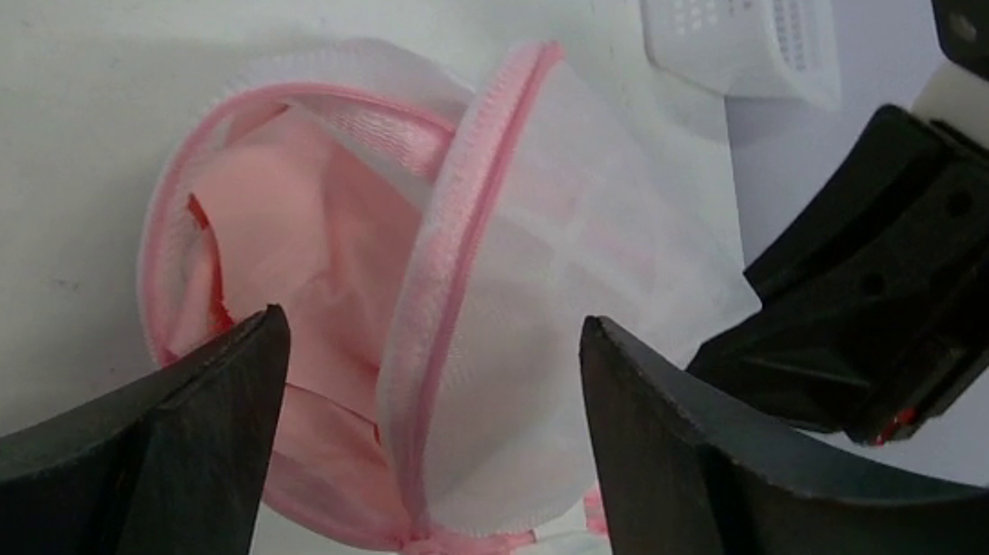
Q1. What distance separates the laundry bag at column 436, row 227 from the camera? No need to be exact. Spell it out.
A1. Six inches.

